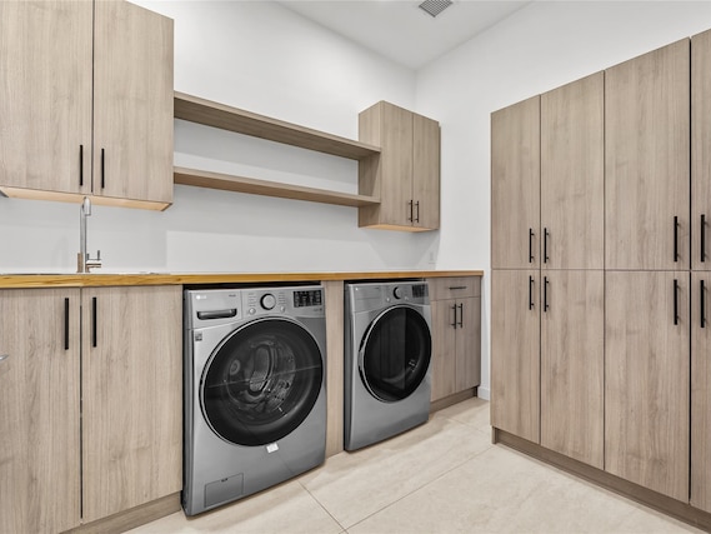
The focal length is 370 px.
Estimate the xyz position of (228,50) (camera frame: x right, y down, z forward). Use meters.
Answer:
(-0.85, -1.45, 2.54)

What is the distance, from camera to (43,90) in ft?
5.46

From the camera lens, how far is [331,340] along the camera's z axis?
2.04 meters

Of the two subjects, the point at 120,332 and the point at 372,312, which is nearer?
the point at 120,332

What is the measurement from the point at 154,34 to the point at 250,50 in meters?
0.85

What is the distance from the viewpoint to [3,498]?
1310 mm

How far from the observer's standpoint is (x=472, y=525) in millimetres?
1556

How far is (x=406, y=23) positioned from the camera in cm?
294

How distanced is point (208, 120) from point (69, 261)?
112 cm

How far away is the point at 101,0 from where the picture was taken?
1791mm

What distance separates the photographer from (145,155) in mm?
1905

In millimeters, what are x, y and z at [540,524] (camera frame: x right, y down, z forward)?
(784, 1088, 1551)

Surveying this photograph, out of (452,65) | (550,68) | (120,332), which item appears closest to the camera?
(120,332)

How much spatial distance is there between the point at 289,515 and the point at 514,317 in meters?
1.54

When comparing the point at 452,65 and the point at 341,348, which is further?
the point at 452,65

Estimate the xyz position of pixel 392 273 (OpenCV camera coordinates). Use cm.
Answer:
(24, 4, 232)

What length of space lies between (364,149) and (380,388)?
69.8 inches

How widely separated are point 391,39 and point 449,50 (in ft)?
1.82

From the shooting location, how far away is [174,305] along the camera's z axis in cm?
161

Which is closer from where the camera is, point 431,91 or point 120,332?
point 120,332

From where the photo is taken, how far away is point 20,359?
4.37 feet

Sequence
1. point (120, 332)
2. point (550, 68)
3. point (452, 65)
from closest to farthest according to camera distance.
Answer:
1. point (120, 332)
2. point (550, 68)
3. point (452, 65)

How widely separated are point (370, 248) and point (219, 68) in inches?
68.4
